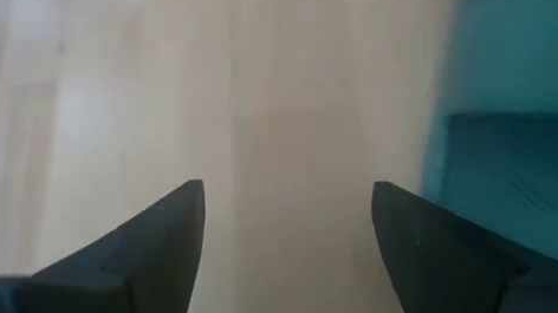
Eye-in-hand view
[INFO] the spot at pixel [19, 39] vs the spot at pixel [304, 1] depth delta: 6.0 cm
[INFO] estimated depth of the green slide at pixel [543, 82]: 11.0 cm
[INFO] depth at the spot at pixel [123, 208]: 15.8 cm
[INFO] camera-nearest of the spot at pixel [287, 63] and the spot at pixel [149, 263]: the spot at pixel [149, 263]
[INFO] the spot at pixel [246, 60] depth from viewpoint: 15.5 cm
